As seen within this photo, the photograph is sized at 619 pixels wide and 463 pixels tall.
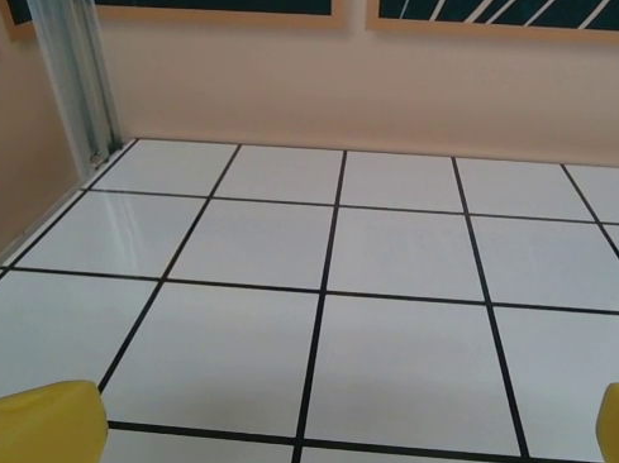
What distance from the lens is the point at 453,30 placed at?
1.413ft

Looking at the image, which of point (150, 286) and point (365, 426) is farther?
point (150, 286)

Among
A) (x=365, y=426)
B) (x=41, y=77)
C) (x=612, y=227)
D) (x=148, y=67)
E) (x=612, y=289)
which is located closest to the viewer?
(x=365, y=426)

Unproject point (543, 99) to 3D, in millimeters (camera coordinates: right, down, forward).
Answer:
(219, -124, 450)

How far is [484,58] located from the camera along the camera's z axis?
43.9 centimetres

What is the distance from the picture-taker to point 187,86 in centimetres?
49.6

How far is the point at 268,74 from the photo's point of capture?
478mm

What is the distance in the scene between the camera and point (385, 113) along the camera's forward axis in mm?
481

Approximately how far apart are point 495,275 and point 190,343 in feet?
0.626

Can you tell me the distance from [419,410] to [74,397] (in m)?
0.180

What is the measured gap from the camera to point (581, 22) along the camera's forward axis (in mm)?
410

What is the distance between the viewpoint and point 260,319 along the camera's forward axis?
28.7 cm

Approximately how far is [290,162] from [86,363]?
0.245 metres

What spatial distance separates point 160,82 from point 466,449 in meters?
0.430

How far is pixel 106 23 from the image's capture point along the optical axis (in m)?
0.474

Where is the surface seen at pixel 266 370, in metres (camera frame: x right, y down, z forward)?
(-0.021, 0.070, 0.257)

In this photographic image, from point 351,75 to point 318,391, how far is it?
318 millimetres

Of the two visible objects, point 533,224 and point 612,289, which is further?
point 533,224

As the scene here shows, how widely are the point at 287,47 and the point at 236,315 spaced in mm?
279

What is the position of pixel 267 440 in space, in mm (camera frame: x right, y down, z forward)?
(-18, 93, 224)

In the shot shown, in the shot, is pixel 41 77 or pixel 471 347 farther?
pixel 41 77

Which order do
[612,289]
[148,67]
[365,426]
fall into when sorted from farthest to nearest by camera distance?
1. [148,67]
2. [612,289]
3. [365,426]

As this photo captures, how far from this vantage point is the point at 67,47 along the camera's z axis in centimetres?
46.2
